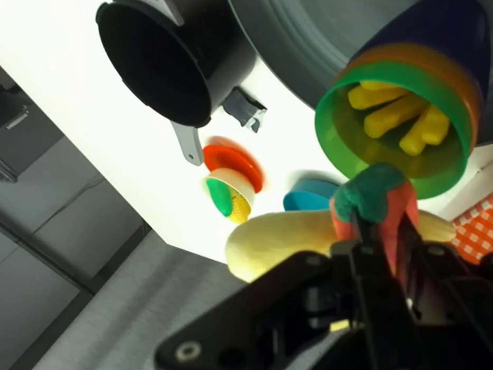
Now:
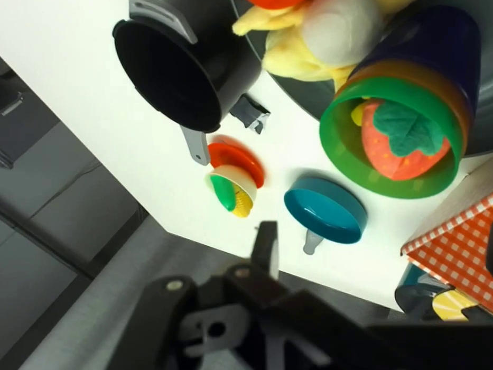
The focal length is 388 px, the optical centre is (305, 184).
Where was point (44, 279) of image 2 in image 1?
[46, 295]
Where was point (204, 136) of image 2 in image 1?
[196, 132]
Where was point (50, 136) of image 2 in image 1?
[55, 150]
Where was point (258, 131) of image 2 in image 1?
[254, 130]
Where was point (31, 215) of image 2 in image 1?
[35, 230]
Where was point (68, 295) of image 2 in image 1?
[70, 311]
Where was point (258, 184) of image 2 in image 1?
[256, 189]
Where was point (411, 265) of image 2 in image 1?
hidden
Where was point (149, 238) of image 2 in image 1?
[151, 252]
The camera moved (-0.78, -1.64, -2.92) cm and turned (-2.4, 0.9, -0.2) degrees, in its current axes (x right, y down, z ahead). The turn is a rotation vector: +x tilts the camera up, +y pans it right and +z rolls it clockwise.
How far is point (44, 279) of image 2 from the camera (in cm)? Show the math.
In image 1: (46, 295)
Lens distortion: small
Corrected for the turn = (46, 295) rotated by (2.4, -0.9, 0.2) degrees = (40, 278)
Parallax in x = 40 - 44 = -4 px, too small to triangulate
Depth by eye ~ 248.2 cm
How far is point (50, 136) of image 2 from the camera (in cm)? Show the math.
In image 1: (55, 150)
Lens distortion: small
Corrected for the turn = (55, 150) rotated by (2.4, -0.9, 0.2) degrees = (45, 132)
Parallax in x = 45 - 50 = -5 px, too small to triangulate
Depth by eye ~ 235.4 cm
